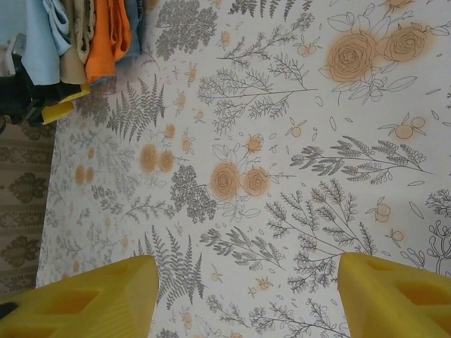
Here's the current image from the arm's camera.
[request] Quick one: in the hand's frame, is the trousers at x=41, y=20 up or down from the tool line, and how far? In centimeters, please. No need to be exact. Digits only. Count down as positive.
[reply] -7
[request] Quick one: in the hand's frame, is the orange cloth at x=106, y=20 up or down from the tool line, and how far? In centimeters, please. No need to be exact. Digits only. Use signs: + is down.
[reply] -7
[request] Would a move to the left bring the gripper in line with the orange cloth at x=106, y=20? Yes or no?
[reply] yes
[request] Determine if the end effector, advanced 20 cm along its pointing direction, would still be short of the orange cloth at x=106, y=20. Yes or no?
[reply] yes
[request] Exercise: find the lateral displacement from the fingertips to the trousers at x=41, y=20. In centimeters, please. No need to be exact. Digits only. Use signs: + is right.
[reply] -26
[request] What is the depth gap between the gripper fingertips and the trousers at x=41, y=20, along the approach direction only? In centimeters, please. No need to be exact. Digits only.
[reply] 34
